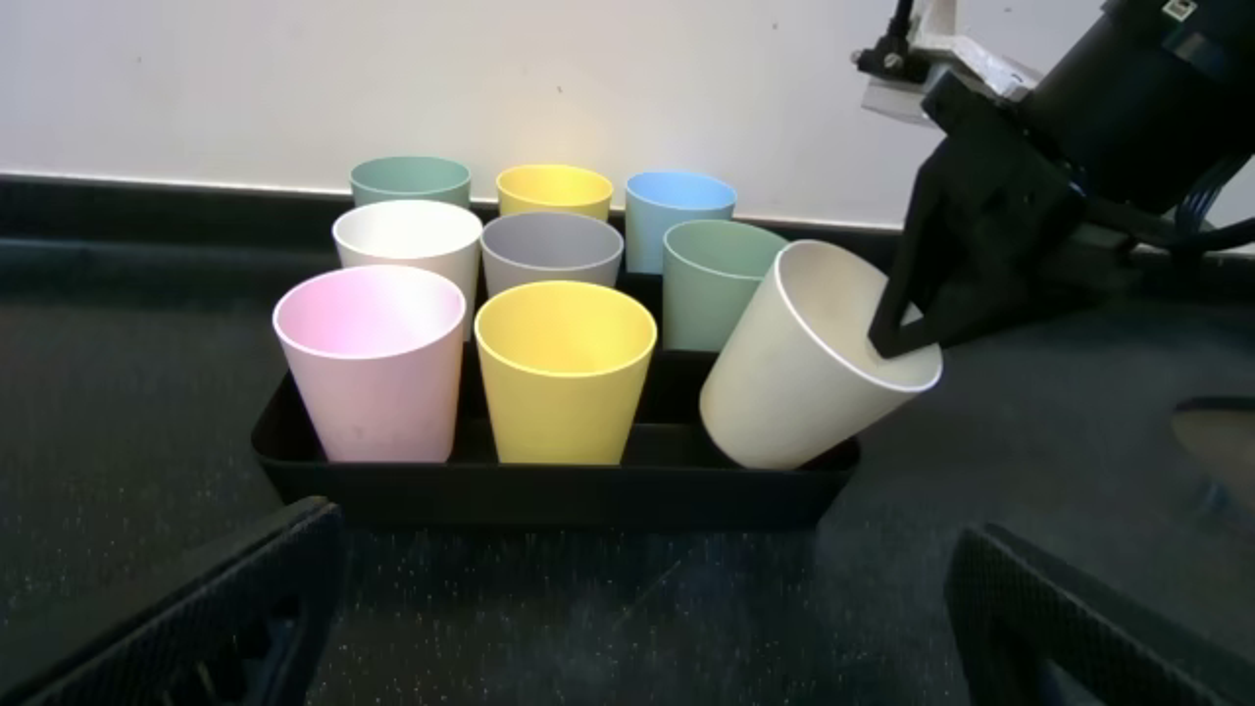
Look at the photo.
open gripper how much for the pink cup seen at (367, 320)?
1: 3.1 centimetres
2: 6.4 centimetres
2
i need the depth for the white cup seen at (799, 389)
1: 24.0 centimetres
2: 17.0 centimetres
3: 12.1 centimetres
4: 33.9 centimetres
1
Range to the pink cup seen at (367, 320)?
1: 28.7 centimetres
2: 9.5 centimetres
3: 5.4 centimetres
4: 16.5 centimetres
1
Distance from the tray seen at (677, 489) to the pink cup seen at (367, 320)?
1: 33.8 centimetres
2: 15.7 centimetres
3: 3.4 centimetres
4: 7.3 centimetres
2
